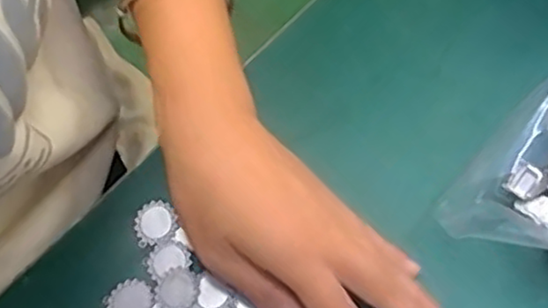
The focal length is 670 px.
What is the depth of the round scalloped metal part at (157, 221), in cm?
33.5
